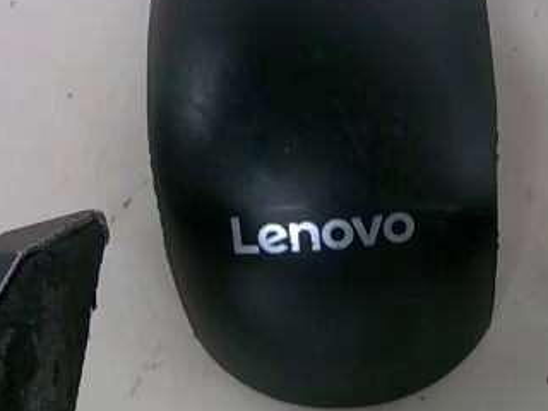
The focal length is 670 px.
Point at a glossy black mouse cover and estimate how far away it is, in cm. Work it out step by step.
Pixel: (322, 79)
Edges: (149, 105), (495, 105)
Span in the image = 495 − 149 = 346 px
True span ≈ 5.6 cm
Depth = focal length × true span ÷ span in the image = 670 × 5.6 ÷ 346 = 10.8 cm
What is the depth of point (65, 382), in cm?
8.3
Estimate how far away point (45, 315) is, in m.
0.075
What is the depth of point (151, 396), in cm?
11.6
